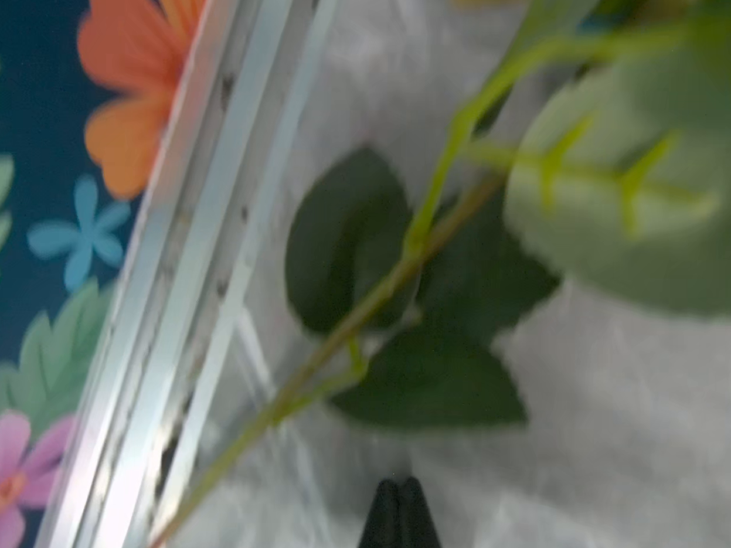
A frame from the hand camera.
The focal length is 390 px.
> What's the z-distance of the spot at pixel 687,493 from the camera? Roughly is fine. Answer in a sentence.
The camera is 80 millimetres from the spot at pixel 687,493.
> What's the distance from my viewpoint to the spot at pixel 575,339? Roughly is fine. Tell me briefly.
86 millimetres, roughly.
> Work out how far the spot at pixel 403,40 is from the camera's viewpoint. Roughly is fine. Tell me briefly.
Close to 97 millimetres.
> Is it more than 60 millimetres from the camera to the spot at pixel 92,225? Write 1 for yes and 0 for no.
1
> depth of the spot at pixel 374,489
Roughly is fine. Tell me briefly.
98 millimetres, roughly.
